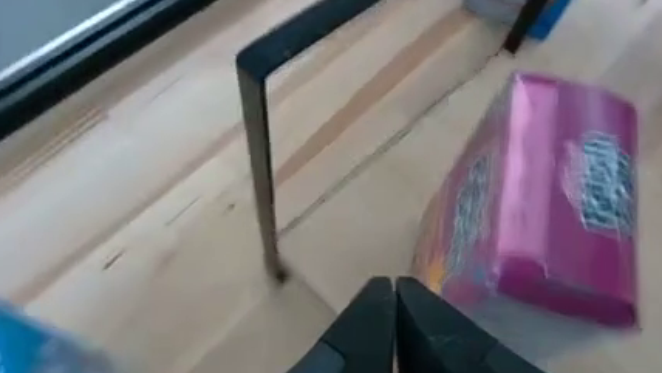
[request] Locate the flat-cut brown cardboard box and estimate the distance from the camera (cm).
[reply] not in view
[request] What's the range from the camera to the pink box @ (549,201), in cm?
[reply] about 13.1 cm
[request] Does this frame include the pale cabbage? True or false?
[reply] false
